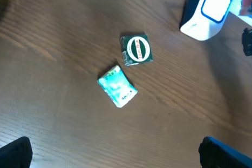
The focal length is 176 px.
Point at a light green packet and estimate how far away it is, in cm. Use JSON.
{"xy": [117, 86], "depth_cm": 36.1}
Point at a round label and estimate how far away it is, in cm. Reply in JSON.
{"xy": [135, 50], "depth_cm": 39.0}
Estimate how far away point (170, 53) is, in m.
0.452
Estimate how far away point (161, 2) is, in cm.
45.7
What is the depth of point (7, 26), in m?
0.333
